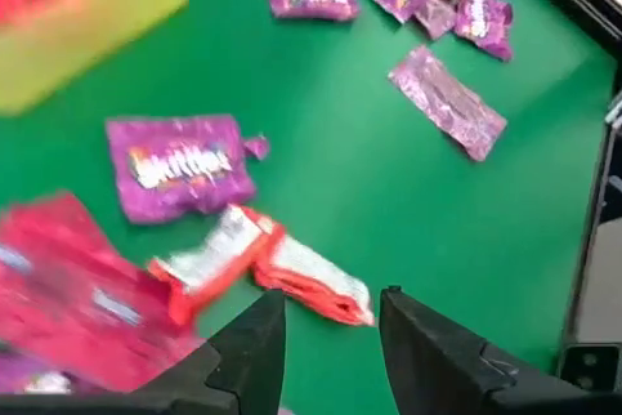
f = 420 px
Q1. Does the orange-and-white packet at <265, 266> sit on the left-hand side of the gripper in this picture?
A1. Yep

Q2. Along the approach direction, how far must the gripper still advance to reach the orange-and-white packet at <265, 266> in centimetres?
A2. 13.4

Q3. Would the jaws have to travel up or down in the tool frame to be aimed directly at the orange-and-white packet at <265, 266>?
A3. down

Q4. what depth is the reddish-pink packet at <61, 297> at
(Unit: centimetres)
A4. 20.1

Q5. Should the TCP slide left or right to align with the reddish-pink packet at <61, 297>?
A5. left

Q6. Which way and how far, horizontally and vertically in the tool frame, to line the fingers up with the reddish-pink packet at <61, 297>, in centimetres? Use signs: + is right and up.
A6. (-12.4, -4.2)

